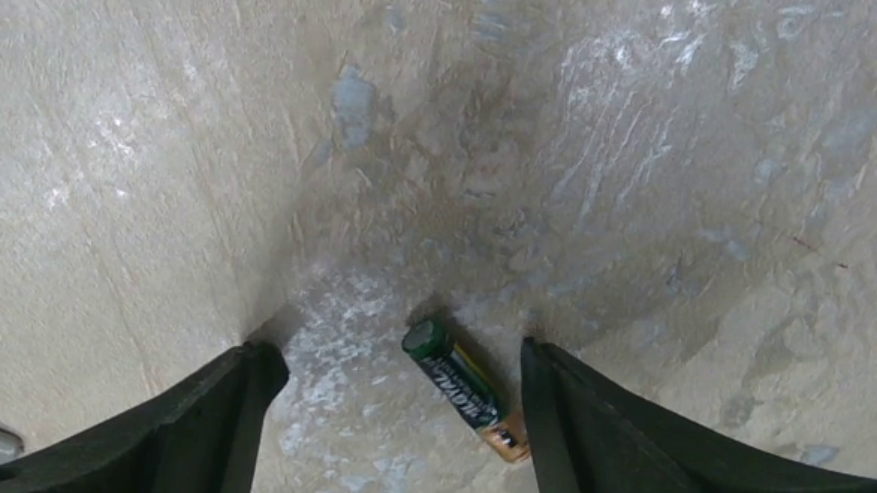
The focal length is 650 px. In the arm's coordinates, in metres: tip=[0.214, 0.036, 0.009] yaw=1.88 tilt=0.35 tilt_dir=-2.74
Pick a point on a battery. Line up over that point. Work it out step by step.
Battery: at (431, 346)
Where the gripper would land: (394, 341)
Offset right in the image ≈ 0.008 m
Offset up in the image ≈ 0.003 m
Image right, in the arm's axes = (cos(yaw), sin(yaw)) = (cos(1.88), sin(1.88)) = (-0.304, 0.953)
Image up, in the arm's axes = (-sin(yaw), cos(yaw)) = (-0.953, -0.304)
Move = offset right × image right + offset up × image up = 0.008 × (-0.304, 0.953) + 0.003 × (-0.953, -0.304) = (-0.005, 0.007) m
Goal = tip + move = (0.214, 0.036) + (-0.005, 0.007) = (0.209, 0.043) m
Distance to move = √((-0.005)² + 0.007²) = 0.009 m
Lined up already (within 0.02 m)? 0.009 < 0.02, so yes
